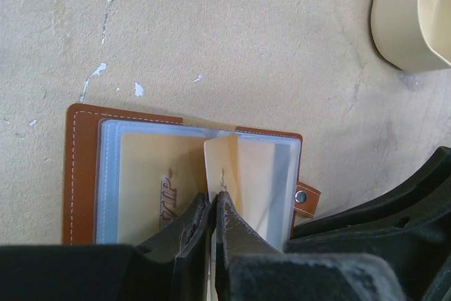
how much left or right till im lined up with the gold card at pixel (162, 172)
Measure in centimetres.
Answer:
Should be 3.0 cm to the left.
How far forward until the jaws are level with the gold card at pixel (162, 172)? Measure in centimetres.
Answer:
1.4 cm along the approach axis.
